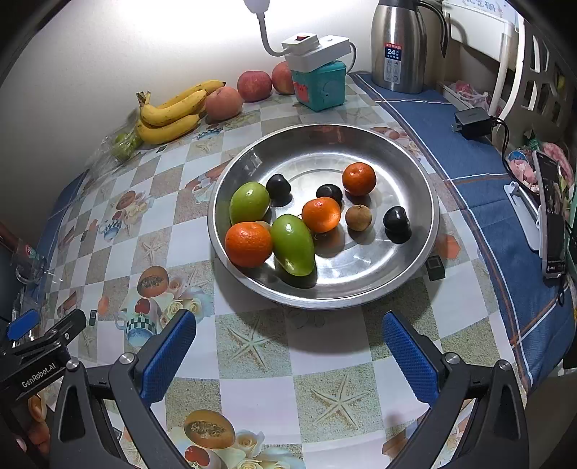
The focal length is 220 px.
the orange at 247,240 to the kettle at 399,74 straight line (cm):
46.8
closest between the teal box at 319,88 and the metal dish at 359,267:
metal dish
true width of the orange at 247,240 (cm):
3.8
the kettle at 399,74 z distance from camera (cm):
31.0
